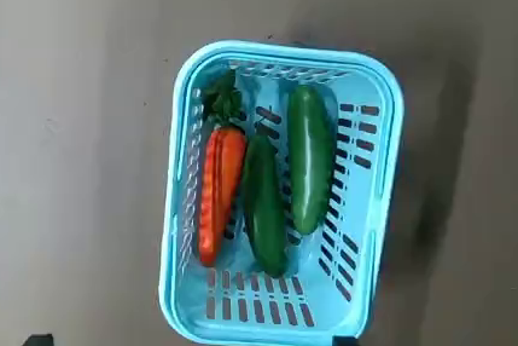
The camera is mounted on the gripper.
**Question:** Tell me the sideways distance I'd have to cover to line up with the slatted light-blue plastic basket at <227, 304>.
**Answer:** right: 0.5in

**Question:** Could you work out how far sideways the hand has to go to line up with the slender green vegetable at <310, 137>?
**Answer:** right: 4.1in

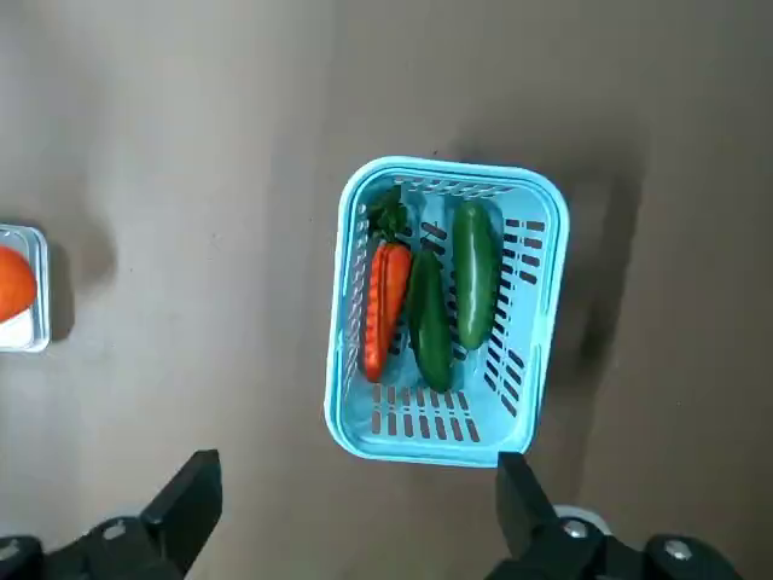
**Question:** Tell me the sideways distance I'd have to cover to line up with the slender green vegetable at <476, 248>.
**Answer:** right: 4.1in

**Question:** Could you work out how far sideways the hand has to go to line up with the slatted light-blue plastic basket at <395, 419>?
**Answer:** right: 0.6in

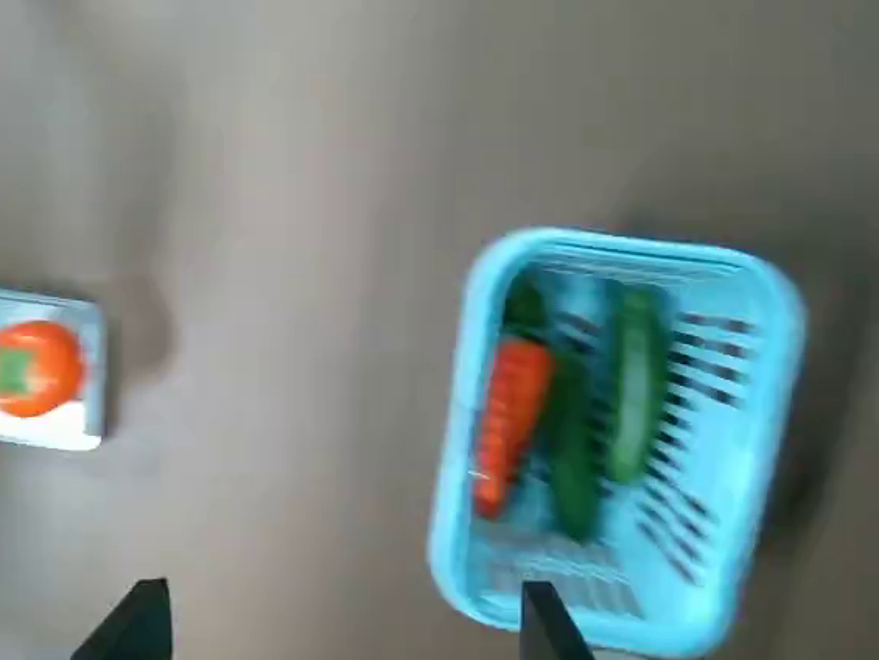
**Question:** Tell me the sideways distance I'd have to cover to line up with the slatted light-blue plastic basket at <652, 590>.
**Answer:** right: 8.3in

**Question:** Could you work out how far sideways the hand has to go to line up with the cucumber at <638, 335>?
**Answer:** right: 8.5in

